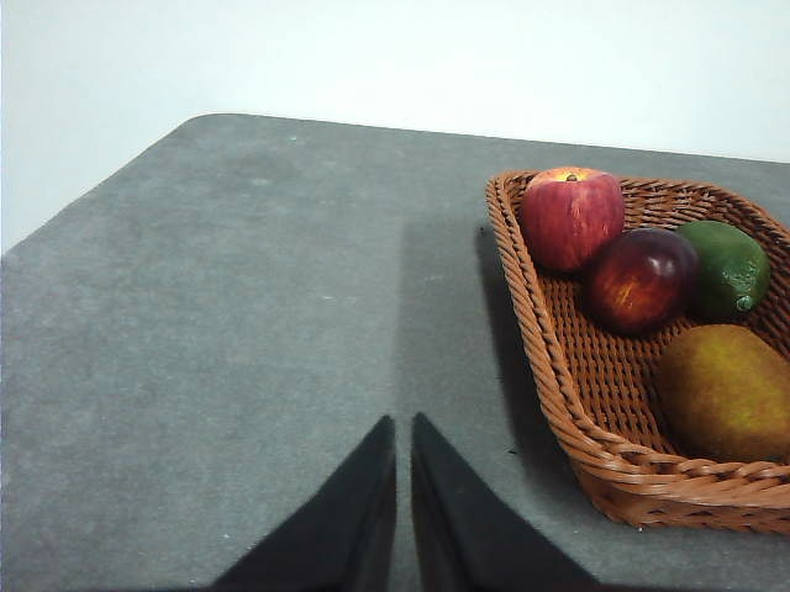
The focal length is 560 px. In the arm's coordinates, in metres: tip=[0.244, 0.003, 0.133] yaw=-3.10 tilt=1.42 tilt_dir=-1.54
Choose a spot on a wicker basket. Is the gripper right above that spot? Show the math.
Wicker basket: at (579, 408)
Where the gripper would land: below the image
Gap right in the image ~ 0.067 m
Gap up in the image ~ 0.068 m
Image right, in the arm's axes = (cos(yaw), sin(yaw)) = (cos(-3.10), sin(-3.10)) = (-0.999, -0.042)
Image up, in the arm's axes = (-sin(yaw), cos(yaw)) = (0.042, -0.999)
Move = gap right * image right + gap up * image up = 0.067 * (-0.999, -0.042) + 0.068 * (0.042, -0.999) = (-0.064, -0.071) m
Goal = tip + move = (0.244, 0.003) + (-0.064, -0.071) = (0.180, -0.068) m
Length of the move = sqrt((-0.064)**2 + (-0.071)**2) = 0.096 m
Lined up (within 0.02 m)? 0.096 >= 0.02, so no
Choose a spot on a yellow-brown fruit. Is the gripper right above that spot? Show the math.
Yellow-brown fruit: at (726, 392)
Where the gripper would land: below the image
Gap right in the image ~ 0.144 m
Gap up in the image ~ 0.103 m
Image right, in the arm's axes = (cos(yaw), sin(yaw)) = (cos(-3.10), sin(-3.10)) = (-0.999, -0.042)
Image up, in the arm's axes = (-sin(yaw), cos(yaw)) = (0.042, -0.999)
Move = gap right * image right + gap up * image up = 0.144 * (-0.999, -0.042) + 0.103 * (0.042, -0.999) = (-0.140, -0.109) m
Goal = tip + move = (0.244, 0.003) + (-0.140, -0.109) = (0.104, -0.106) m
Length of the move = sqrt((-0.140)**2 + (-0.109)**2) = 0.177 m
Lined up (within 0.02 m)? 0.177 >= 0.02, so no
